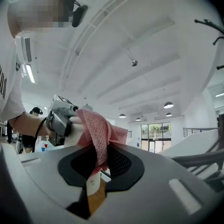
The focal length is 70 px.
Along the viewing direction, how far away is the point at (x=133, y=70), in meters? roughly 2.680 m
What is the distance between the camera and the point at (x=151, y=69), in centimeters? roughly 246.2 cm
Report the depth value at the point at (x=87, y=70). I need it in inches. roughly 99.4 in
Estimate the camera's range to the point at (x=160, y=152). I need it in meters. roughly 5.351 m
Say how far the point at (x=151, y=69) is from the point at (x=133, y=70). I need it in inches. roughly 33.5 in
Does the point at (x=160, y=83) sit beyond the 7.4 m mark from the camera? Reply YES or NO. NO
